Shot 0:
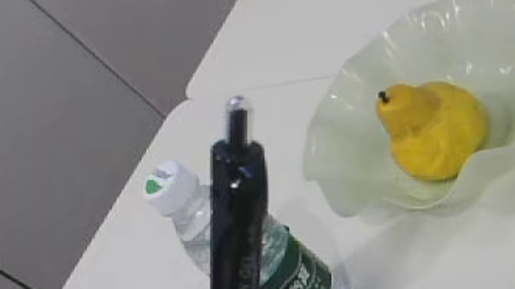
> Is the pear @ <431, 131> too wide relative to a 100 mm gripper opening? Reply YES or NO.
NO
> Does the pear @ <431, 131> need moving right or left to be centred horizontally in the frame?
left
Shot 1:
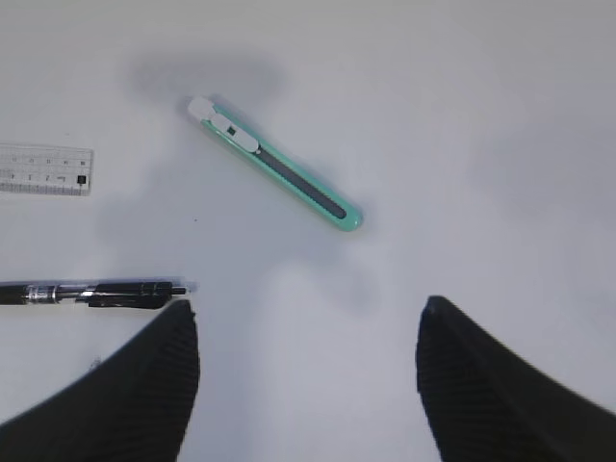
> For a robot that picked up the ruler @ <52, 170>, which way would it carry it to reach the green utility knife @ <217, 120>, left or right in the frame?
right
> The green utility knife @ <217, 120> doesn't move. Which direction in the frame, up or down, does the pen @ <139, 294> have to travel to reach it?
up
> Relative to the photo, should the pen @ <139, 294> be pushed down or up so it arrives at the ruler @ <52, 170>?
up
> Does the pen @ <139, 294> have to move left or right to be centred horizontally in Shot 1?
right
